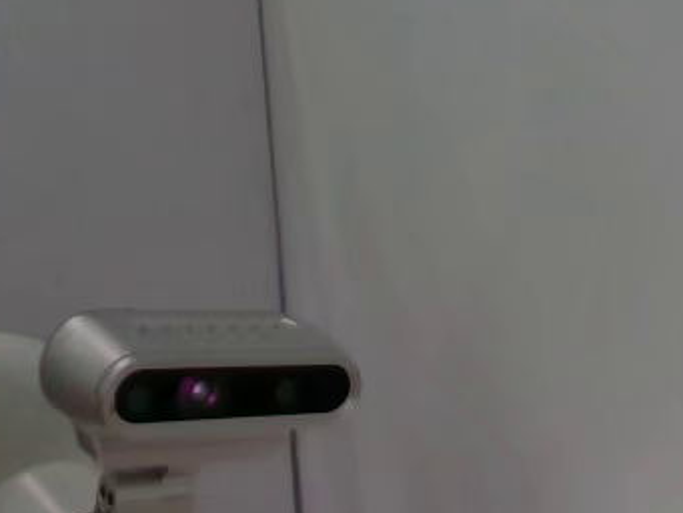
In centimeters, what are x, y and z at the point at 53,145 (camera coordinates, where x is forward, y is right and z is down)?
(110.1, -25.8, -10.0)

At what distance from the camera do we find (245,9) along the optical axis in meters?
1.175

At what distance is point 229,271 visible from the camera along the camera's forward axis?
116.7cm

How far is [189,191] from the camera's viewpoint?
3.779 feet

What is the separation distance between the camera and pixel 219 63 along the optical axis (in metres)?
1.164

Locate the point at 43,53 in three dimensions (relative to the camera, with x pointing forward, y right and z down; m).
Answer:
(1.098, -0.267, -0.183)

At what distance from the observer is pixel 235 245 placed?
116.9 cm

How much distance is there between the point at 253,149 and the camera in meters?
1.177

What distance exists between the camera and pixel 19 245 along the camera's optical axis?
1.089m

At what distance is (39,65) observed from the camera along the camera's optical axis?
109.6 centimetres

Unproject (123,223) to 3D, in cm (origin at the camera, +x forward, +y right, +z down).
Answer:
(112.5, -20.0, -3.1)

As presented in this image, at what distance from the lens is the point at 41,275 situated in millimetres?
1096
